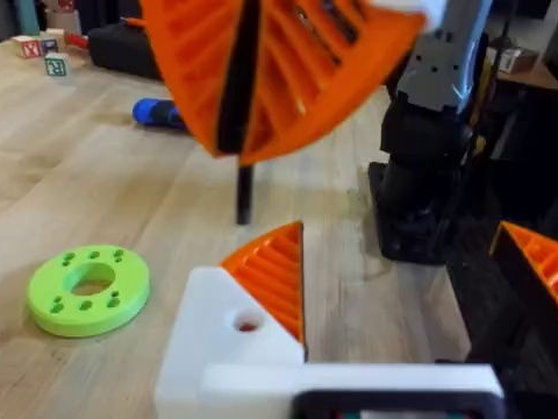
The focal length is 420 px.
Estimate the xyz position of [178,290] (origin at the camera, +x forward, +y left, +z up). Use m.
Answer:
(0.370, 0.086, -0.070)

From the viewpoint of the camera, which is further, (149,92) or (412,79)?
(149,92)

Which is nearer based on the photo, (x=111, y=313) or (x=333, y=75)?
(x=333, y=75)

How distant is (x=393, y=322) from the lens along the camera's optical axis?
0.365 metres

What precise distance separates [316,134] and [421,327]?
30.7cm

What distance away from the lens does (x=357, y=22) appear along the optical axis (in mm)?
93

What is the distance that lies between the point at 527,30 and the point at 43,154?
203.2 centimetres

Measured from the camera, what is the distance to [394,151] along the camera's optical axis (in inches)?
16.86

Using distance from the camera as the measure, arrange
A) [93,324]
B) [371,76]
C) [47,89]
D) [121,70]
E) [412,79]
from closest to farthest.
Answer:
[371,76], [93,324], [412,79], [47,89], [121,70]

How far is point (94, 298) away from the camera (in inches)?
12.91

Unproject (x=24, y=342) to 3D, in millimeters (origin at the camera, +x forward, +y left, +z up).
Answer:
(314, 182, -96)

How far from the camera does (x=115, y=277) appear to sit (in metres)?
0.349

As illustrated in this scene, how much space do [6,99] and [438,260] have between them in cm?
63.8

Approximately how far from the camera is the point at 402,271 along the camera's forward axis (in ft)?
1.384

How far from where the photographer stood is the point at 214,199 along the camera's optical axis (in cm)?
49.1

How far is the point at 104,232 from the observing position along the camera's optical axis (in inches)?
16.67

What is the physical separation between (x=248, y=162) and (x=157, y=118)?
53.0 centimetres
